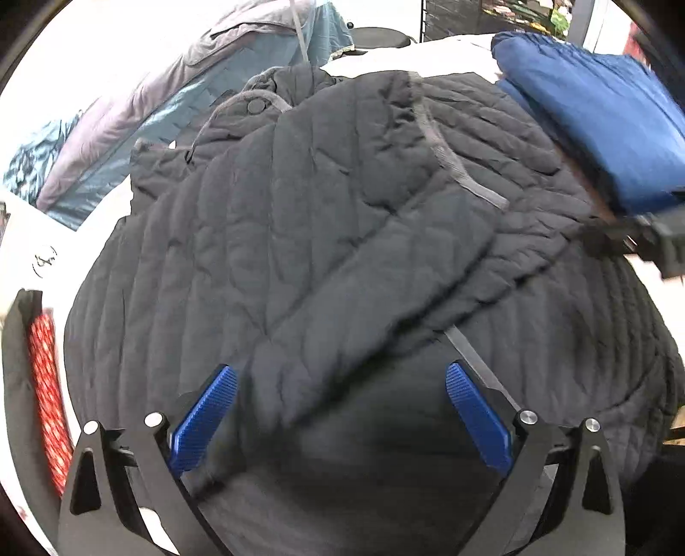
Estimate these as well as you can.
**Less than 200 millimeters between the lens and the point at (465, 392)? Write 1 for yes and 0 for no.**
1

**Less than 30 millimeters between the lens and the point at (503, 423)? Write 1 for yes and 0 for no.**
0

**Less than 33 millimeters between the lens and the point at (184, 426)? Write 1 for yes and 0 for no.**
0

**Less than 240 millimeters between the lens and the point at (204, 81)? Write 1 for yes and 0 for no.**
0

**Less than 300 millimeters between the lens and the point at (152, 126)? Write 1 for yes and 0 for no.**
0

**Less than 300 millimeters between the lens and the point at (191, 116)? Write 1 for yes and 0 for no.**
0

